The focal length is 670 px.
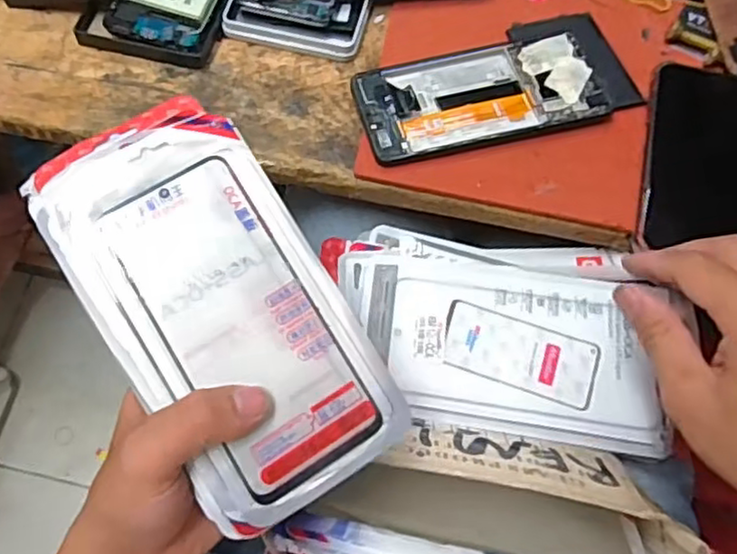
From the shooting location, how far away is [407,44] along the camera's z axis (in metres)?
0.474

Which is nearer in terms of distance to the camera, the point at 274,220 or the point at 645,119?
the point at 274,220

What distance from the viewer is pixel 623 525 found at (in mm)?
399

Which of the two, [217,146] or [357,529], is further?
[357,529]

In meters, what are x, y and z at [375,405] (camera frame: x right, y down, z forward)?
(0.001, 0.059, 0.323)

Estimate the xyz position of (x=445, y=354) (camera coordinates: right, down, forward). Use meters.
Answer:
(0.044, 0.046, 0.428)

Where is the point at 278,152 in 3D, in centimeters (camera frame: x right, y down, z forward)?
(-6.2, -8.3, 43.1)

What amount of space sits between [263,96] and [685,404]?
0.304 meters

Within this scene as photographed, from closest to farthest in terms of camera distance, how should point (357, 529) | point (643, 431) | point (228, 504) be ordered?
point (228, 504), point (357, 529), point (643, 431)

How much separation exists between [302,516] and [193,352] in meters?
0.113

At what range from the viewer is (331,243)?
1.509 feet

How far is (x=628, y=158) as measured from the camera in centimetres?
44.5

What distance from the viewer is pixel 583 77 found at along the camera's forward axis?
0.455 meters

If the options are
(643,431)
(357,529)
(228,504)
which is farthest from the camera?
(643,431)

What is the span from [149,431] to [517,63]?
33.8 centimetres

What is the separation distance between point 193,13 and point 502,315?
11.57 inches

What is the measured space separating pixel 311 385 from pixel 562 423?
0.179 meters

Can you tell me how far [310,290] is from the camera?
0.325m

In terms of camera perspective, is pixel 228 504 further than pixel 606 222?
No

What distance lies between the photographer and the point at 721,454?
329 mm

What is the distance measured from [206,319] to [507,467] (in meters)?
0.178

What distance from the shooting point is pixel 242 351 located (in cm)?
31.1

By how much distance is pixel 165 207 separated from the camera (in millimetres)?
313
